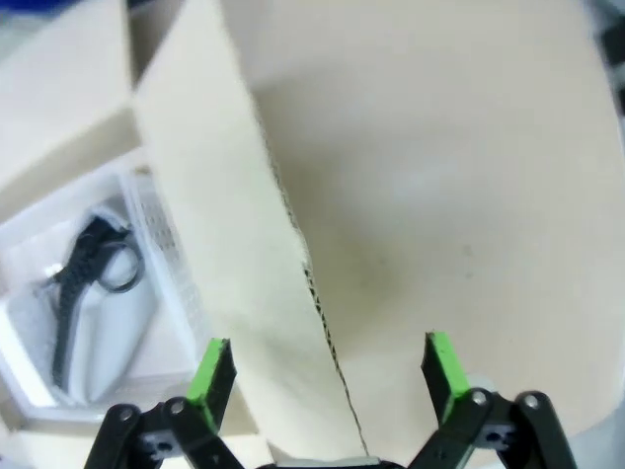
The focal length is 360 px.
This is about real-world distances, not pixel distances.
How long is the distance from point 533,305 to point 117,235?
0.400 m

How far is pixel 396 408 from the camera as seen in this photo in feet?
1.069

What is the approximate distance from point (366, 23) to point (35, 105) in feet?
0.951

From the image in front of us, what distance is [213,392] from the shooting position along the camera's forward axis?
0.109 m

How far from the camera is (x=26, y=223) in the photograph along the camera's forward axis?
12.72 inches

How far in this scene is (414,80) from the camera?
0.926 feet

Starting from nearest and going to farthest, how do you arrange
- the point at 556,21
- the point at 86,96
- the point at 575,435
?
the point at 86,96, the point at 556,21, the point at 575,435

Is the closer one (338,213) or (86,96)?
(86,96)

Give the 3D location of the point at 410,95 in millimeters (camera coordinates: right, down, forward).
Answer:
(84, -120, 284)

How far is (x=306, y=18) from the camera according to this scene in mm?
279

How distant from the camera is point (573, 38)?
26.5 cm

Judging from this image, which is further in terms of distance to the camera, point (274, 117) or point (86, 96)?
point (274, 117)

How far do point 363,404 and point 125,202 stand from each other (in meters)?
0.306

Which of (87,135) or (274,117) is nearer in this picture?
(87,135)

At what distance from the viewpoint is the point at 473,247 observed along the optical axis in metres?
0.298

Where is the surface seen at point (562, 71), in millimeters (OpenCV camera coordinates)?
(251, -166, 271)

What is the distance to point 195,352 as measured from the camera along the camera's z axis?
0.326 metres

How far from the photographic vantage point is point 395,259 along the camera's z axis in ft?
0.999

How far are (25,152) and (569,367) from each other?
56.4cm

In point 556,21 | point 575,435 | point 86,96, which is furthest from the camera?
point 575,435

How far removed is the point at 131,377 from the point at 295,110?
12.91 inches

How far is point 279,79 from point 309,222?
0.418ft

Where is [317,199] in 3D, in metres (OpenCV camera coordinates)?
(0.004, -0.029, 0.302)
